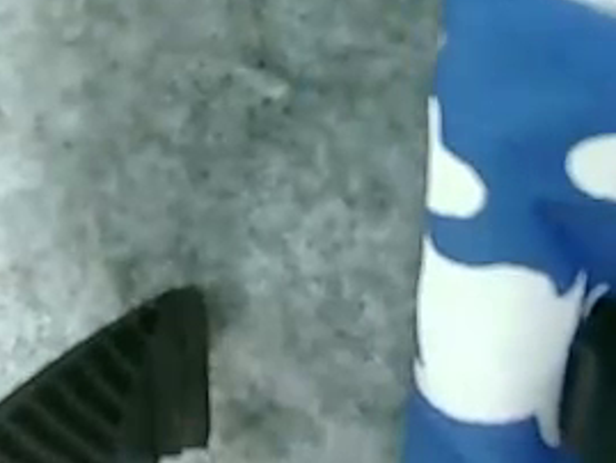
If you measured from the camera, would the spot at pixel (262, 399) or the spot at pixel (266, 58) be closer? -> The spot at pixel (266, 58)
Calculate the distance from the spot at pixel (266, 58) to the spot at pixel (262, 399). Say it as you would aloud. -> Two inches
Could you estimate how far the spot at pixel (516, 44) is from the camera? Say it as you would aloud. -> Five inches
how far away is the spot at pixel (376, 95) from the camera in this shot
Say it as you would aloud. -> Five inches
From this vantage point, how far off is the spot at pixel (404, 305)? Say it as you would aloud. -> Six inches
what depth is the spot at pixel (246, 388) at
Say it as you would aloud. -> Six inches
